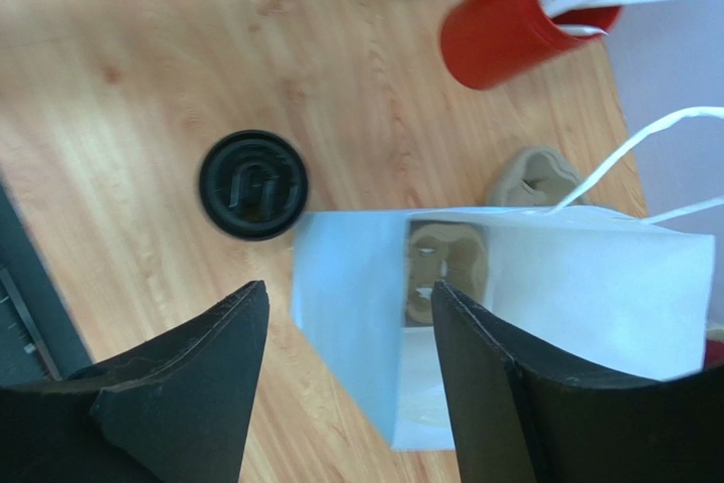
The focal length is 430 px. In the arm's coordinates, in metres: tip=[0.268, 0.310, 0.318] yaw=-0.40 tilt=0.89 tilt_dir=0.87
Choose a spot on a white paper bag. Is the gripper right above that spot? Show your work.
White paper bag: at (599, 277)
Spot straight below the gripper: (248, 244)
Error right in the image ~ 0.249 m
Error up in the image ~ -0.022 m
Image right, in the arm's axes = (cos(yaw), sin(yaw)) = (cos(-0.40), sin(-0.40)) = (0.921, -0.389)
Image up, in the arm's axes = (-sin(yaw), cos(yaw)) = (0.389, 0.921)
Move = error right * image right + error up * image up = 0.249 * (0.921, -0.389) + (-0.022) * (0.389, 0.921) = (0.221, -0.117) m
New position = tip + move = (0.268, 0.310) + (0.221, -0.117) = (0.489, 0.193) m
Length of the move = sqrt(0.221**2 + (-0.117)**2) = 0.250 m
Lined up (within 0.02 m)? 0.250 >= 0.02, so no
